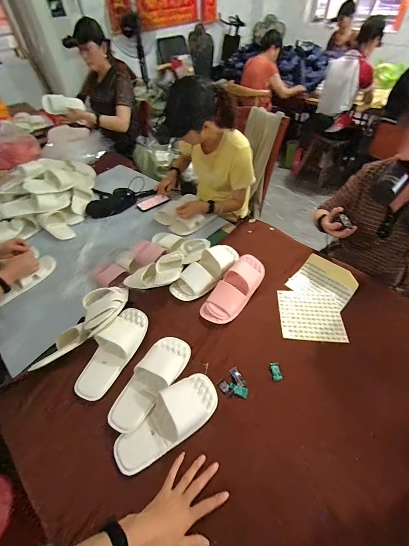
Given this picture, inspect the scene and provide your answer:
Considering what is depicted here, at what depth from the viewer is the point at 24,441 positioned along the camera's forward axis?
0.503 metres

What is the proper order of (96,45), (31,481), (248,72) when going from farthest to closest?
(248,72) → (96,45) → (31,481)

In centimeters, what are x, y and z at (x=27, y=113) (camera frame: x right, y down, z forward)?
(-143.4, -129.0, 202.5)

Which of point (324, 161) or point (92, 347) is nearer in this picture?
point (92, 347)

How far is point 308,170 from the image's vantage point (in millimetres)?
2501

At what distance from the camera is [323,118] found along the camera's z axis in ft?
7.455

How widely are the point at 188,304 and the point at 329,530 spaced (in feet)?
1.812

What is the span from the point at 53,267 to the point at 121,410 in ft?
2.168

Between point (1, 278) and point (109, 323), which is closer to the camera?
point (109, 323)

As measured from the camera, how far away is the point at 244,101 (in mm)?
2289

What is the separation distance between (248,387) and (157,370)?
0.732ft

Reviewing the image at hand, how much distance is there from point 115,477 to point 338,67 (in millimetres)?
2528

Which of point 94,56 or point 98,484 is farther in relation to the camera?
point 94,56

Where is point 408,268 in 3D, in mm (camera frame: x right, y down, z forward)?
(689, -14, 843)

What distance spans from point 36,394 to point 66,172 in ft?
3.129

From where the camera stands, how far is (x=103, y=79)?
61.08 inches

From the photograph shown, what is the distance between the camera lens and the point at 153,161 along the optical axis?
5.147ft

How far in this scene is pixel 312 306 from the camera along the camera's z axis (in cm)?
73.3

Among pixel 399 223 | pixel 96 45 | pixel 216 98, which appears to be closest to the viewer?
pixel 399 223

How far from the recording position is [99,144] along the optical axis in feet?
5.298

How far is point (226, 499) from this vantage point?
464 mm

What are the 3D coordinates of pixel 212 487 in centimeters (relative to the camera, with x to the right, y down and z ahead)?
(1.5, 40.8, 47.4)

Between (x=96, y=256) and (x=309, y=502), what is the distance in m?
0.957
